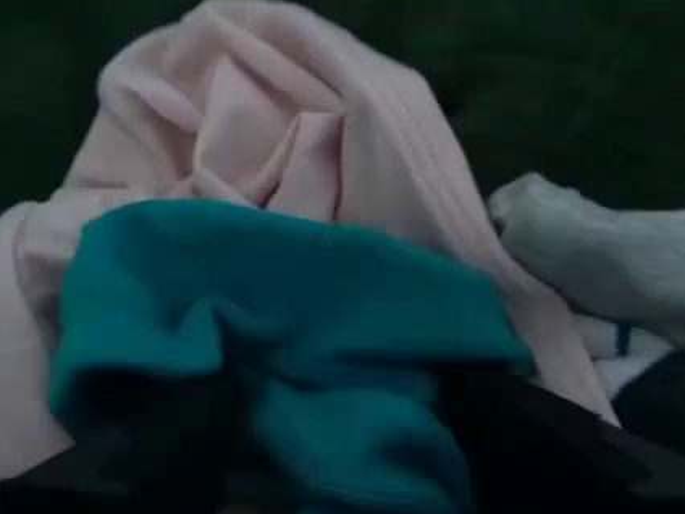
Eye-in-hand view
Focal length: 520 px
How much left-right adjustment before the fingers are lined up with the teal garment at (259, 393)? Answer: 15 millimetres to the left
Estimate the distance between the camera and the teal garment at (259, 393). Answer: roughly 96 millimetres
